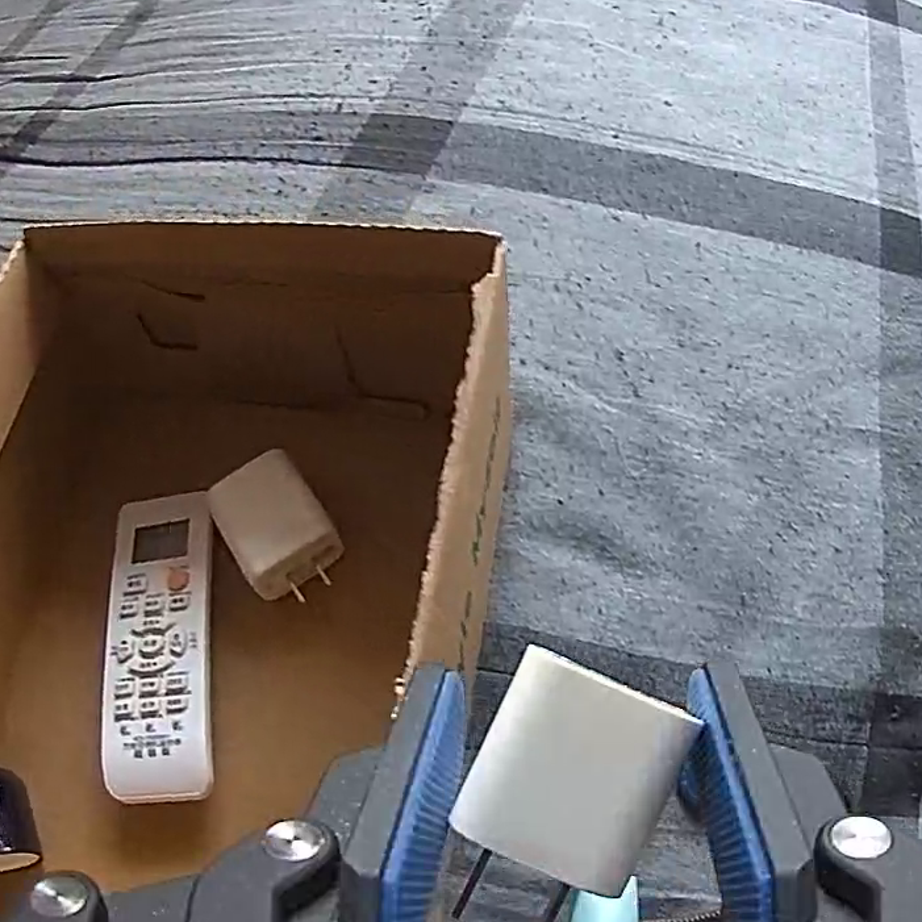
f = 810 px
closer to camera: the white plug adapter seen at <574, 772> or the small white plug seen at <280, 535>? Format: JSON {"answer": "white plug adapter"}
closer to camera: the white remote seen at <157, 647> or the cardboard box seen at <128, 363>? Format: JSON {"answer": "white remote"}
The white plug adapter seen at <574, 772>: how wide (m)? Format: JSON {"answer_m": 0.027}
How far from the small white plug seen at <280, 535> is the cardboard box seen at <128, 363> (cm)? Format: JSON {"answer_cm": 13.2}
